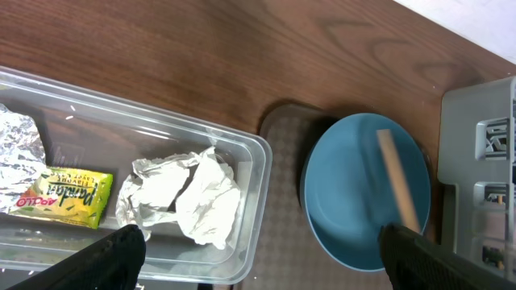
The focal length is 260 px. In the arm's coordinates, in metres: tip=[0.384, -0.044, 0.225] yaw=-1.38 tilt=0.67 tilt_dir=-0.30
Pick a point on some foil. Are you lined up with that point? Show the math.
Foil: at (22, 150)
Where the gripper would land if lowered straight down: (193, 198)
Error right in the picture ≈ -0.162 m
Error up in the picture ≈ 0.046 m
Picture right, in the arm's axes = (cos(yaw), sin(yaw)) = (cos(-1.38), sin(-1.38)) = (0.190, -0.982)
Picture up, in the arm's axes = (-sin(yaw), cos(yaw)) = (0.982, 0.190)
Move = error right × picture right + error up × picture up = -0.162 × (0.190, -0.982) + 0.046 × (0.982, 0.190) = (0.014, 0.168) m
Goal = tip + move = (0.384, -0.044) + (0.014, 0.168) = (0.398, 0.124) m
Length of the move = √(0.014² + 0.168²) = 0.169 m
Lined up (within 0.02 m)? 0.169 ≥ 0.02, so no
